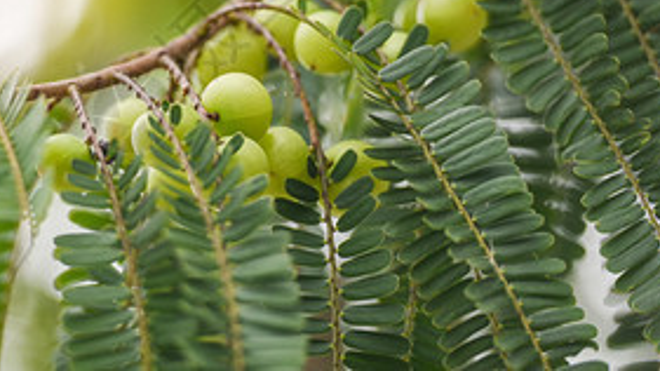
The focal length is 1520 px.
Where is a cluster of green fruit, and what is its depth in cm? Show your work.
Pixel: (254, 104)
Opposite edges: (52, 179), (475, 1)
Size in the image = sqrt((475 - 52)^2 + (179 - 1)^2) = 459 px
Physical size ≈ 13.6 cm
Distance from the camera = focal length * physical size / size in the image = 1520 * 13.6 / 459 = 45.0 cm
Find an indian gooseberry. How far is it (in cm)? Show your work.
Pixel: (233, 55)
Opposite edges: (196, 66), (266, 43)
Size in the image = sqrt((266 - 196)^2 + (66 - 43)^2) = 74 px
Physical size ≈ 2.3 cm
Distance from the camera = focal length * physical size / size in the image = 1520 * 2.3 / 74 = 47.2 cm
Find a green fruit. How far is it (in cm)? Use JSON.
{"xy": [452, 15], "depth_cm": 49.0}
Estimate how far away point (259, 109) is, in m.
0.427
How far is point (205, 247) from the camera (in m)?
0.370
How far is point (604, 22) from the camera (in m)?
0.448
